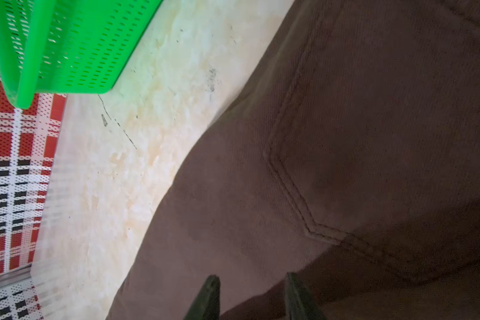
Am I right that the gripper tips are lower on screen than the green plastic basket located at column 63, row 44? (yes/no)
yes
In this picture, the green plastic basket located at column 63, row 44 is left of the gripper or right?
left
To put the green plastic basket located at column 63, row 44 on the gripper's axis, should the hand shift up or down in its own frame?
up
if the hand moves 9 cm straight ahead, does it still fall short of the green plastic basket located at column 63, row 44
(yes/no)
yes
